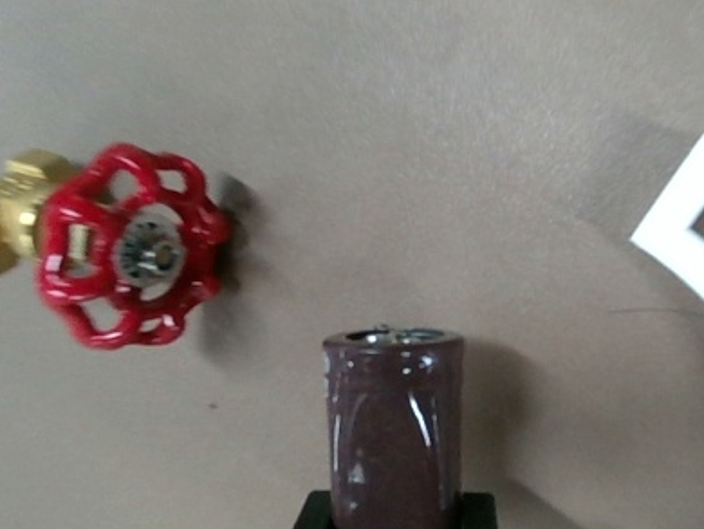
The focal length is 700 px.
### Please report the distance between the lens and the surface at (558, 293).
~159 mm

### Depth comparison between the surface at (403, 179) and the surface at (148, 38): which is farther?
the surface at (148, 38)

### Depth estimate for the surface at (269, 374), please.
~194 mm

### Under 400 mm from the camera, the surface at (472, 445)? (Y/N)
Y

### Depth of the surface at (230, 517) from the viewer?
~202 mm

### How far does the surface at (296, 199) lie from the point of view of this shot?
~189 mm

